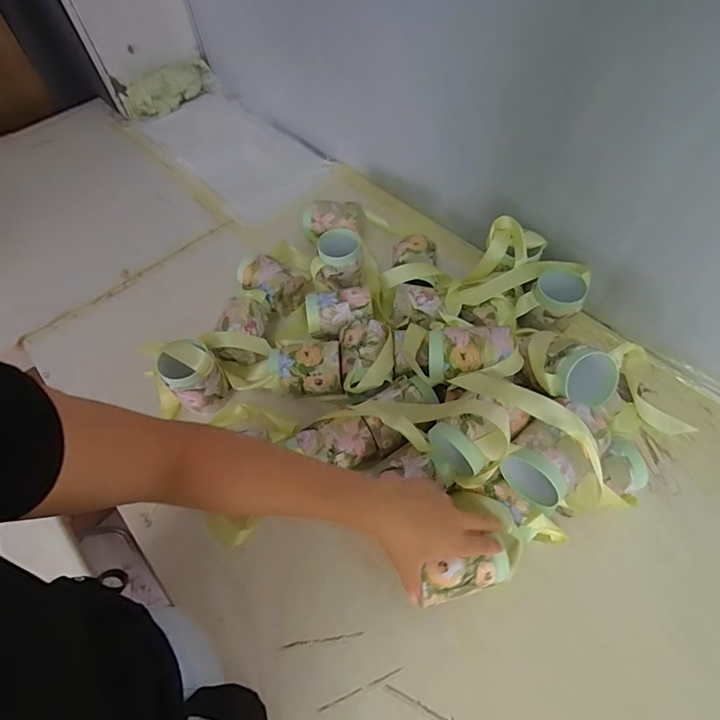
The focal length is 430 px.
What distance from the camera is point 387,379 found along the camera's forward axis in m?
0.57

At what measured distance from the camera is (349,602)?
0.48 m

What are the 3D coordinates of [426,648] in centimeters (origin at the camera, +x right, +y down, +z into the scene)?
(7.1, 30.6, 45.4)

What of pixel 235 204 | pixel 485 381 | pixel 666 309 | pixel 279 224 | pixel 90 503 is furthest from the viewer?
pixel 235 204

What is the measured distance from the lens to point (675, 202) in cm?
53.3

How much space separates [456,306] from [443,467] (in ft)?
0.77

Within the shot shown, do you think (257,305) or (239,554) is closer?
(239,554)

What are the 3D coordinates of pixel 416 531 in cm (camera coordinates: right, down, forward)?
(5.0, 15.1, 37.8)

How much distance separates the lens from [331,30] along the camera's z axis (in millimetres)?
909

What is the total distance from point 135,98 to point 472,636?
129.0cm

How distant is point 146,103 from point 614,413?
3.780ft

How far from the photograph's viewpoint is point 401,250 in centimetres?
69.2

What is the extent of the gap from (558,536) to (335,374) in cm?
32.0

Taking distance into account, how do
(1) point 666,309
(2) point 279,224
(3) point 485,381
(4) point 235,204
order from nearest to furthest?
(3) point 485,381
(1) point 666,309
(2) point 279,224
(4) point 235,204

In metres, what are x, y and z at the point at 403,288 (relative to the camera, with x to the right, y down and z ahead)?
(0.065, -0.108, 0.643)

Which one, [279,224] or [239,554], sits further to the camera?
[279,224]

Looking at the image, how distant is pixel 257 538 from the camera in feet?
1.69

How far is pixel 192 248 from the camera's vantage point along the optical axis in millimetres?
817

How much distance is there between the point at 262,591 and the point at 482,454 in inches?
11.61

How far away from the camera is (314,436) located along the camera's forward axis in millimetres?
521

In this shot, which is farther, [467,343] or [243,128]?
[243,128]

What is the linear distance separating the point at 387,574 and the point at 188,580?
0.23m

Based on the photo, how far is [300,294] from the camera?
0.70 meters
